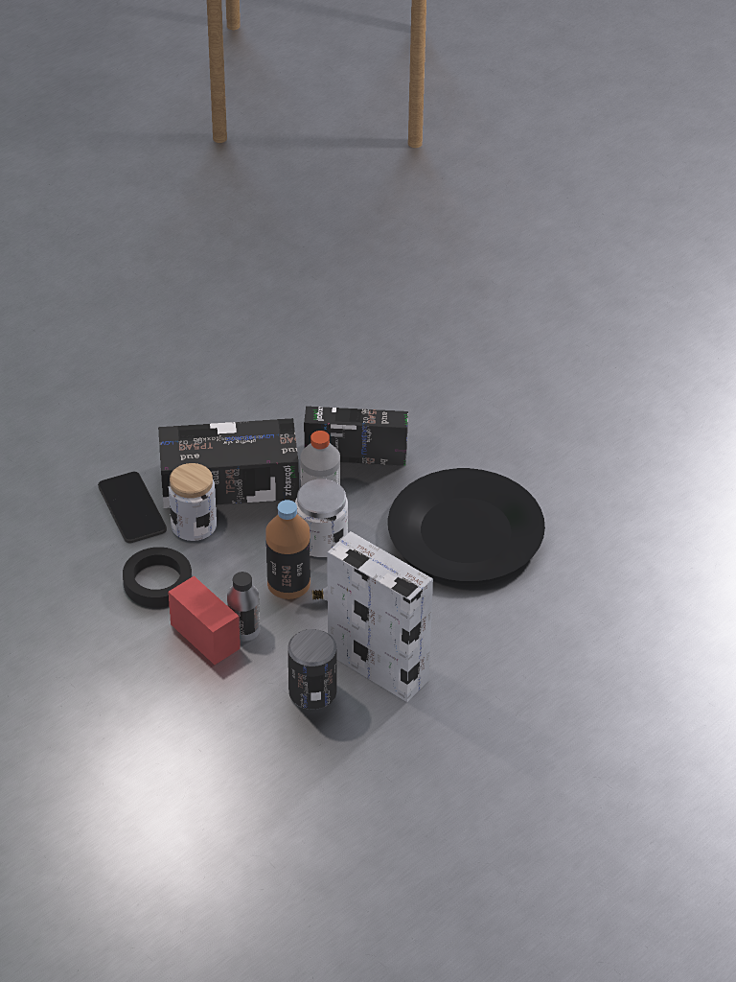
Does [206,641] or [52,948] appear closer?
[52,948]

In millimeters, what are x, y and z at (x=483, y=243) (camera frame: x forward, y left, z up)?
(4551, -215, 460)

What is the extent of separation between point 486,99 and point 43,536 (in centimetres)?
143.0

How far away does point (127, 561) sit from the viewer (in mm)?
3941

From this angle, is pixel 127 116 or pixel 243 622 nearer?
pixel 243 622

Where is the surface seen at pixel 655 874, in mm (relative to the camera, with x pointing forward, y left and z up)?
(3547, -416, -554)

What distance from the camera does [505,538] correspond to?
4.012 metres

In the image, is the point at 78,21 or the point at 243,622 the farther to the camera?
the point at 78,21

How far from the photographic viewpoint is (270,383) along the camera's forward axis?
4.277 metres

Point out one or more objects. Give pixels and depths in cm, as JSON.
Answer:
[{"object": "phone", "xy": [131, 507], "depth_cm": 404.8}]

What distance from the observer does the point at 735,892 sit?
138.79 inches

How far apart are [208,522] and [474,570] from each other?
1.443 ft

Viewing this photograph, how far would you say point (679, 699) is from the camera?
3779mm

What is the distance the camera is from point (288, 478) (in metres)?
4.038

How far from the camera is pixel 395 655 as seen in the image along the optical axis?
146.24 inches

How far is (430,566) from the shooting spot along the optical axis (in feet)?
12.965

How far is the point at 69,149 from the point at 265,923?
1844 millimetres

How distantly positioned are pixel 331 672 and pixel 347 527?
342 millimetres
